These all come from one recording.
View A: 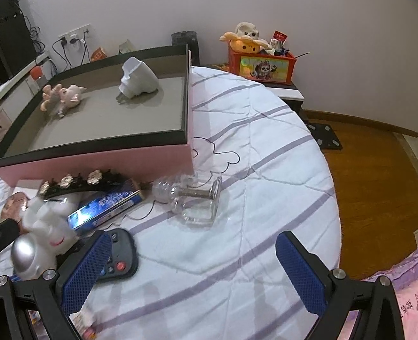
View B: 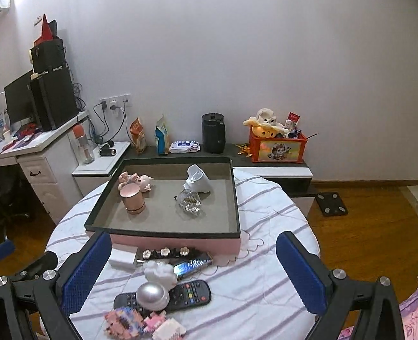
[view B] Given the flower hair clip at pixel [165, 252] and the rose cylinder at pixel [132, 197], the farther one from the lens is the rose cylinder.
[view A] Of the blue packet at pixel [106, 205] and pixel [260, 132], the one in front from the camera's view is the blue packet at pixel [106, 205].
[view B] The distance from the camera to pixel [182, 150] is one thousand two hundred twenty-nine millimetres.
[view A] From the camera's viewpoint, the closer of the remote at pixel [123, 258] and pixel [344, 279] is pixel [344, 279].
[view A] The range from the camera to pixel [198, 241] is one hundred fifty millimetres.
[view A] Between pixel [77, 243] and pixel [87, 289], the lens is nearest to pixel [87, 289].
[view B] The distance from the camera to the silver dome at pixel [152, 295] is two hundred twelve millimetres.
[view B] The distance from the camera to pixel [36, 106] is eight hundred eight millimetres.
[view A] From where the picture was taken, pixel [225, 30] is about eight hundred eighty-nine millimetres away.
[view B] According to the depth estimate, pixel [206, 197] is four hundred thirty-six millimetres from the camera.
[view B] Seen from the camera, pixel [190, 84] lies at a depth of one thousand one hundred thirty millimetres.
